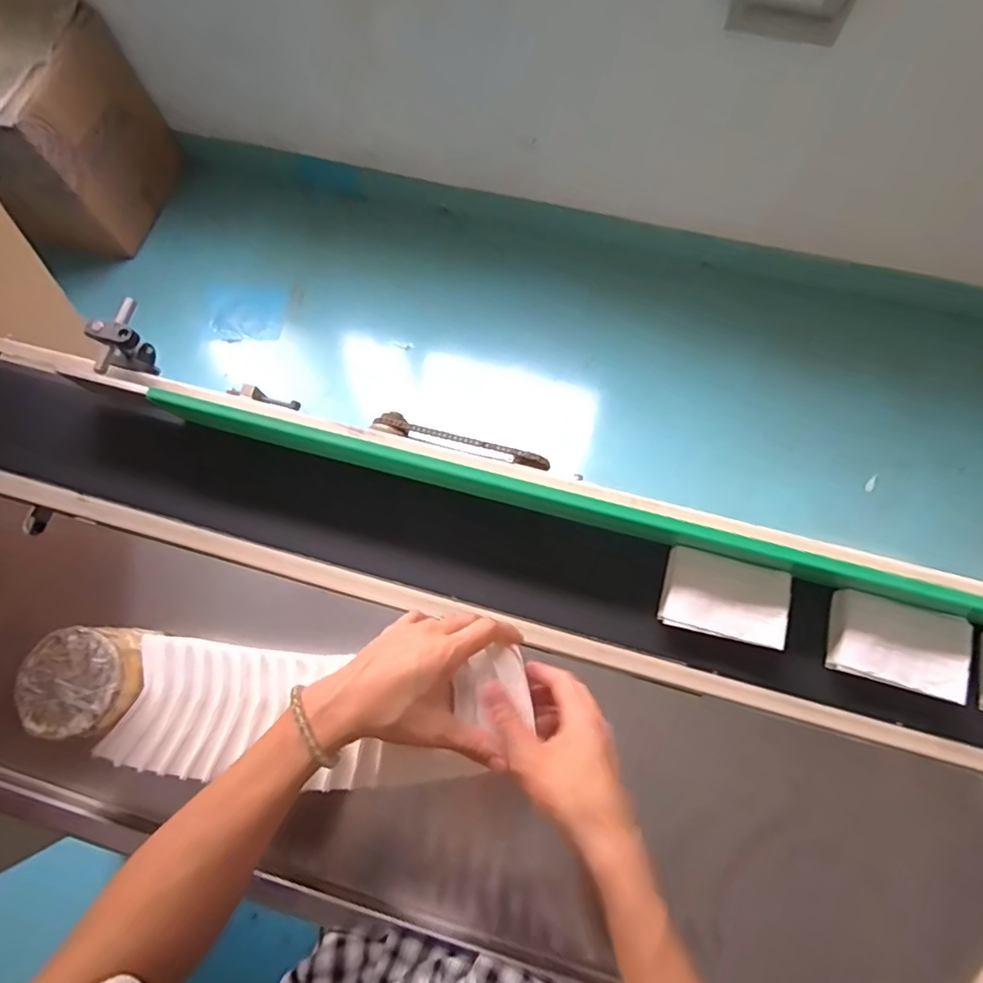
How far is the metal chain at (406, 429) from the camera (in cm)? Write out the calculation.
Opposite edges: (374, 419), (548, 460)
True span ≈ 20.5 cm
Span in pixels = √((548 - 374)² + (460 - 419)²) = 179 px
Focal length ≈ 560 px
Depth = focal length × true span / span in pixels = 560 × 20.5 / 179 = 64.1 cm
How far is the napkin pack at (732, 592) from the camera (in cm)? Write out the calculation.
Opposite edges: (663, 583), (789, 612)
True span ≈ 11.5 cm
Span in pixels = √((789 - 663)² + (612 - 583)²) = 129 px
Depth = focal length × true span / span in pixels = 560 × 11.5 / 129 = 49.9 cm
